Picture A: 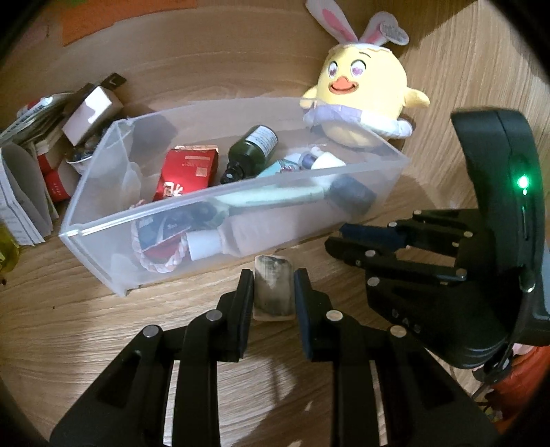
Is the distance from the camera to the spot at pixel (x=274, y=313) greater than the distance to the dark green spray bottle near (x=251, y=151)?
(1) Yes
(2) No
2
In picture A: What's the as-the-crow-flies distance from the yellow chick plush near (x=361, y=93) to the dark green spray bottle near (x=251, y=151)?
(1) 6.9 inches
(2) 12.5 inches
1
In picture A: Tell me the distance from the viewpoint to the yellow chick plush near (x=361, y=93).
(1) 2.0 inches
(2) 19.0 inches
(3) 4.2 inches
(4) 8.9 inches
4
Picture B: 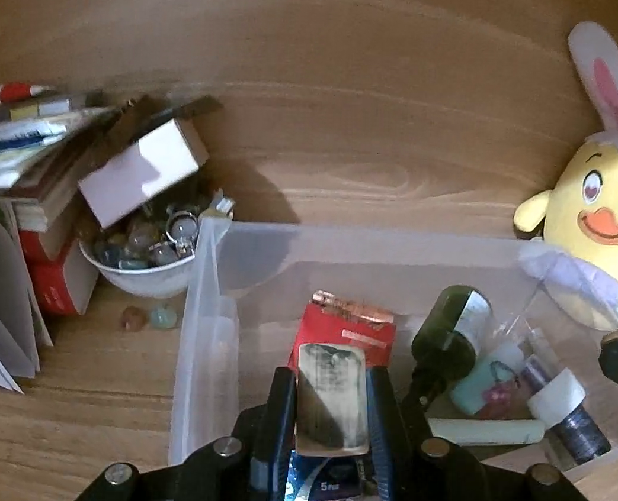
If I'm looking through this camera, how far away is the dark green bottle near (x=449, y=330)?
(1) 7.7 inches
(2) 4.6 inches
1
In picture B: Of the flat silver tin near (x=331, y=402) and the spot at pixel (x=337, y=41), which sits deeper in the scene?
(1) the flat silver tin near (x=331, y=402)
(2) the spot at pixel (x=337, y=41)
2
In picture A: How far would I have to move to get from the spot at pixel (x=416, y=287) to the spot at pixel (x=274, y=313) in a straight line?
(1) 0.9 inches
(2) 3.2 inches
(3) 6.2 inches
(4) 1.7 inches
2
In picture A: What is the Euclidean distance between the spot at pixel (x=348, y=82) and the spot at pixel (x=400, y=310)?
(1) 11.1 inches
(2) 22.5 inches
1
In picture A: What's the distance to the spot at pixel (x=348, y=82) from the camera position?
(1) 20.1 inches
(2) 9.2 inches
2
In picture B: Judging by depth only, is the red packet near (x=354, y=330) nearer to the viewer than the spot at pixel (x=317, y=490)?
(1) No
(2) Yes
1
